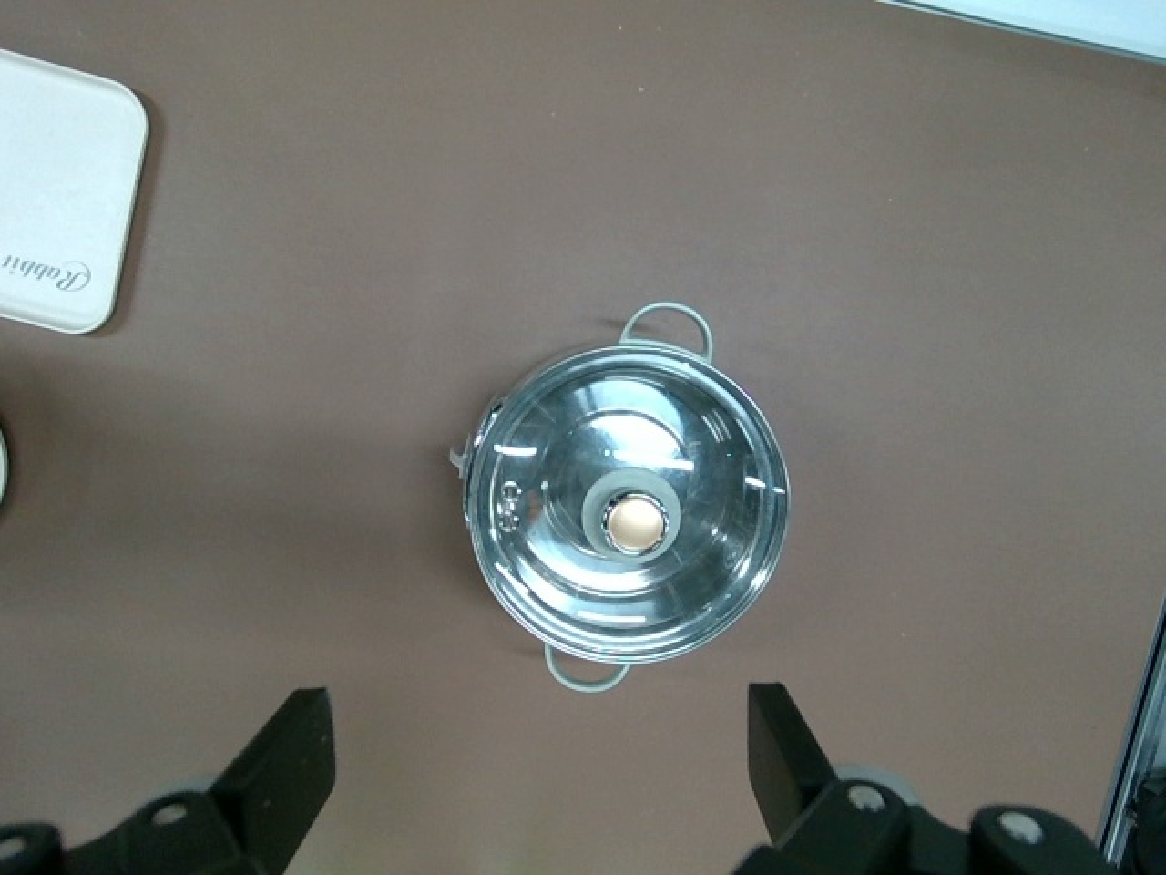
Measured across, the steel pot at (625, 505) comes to 246mm.
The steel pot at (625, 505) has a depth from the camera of 479mm.
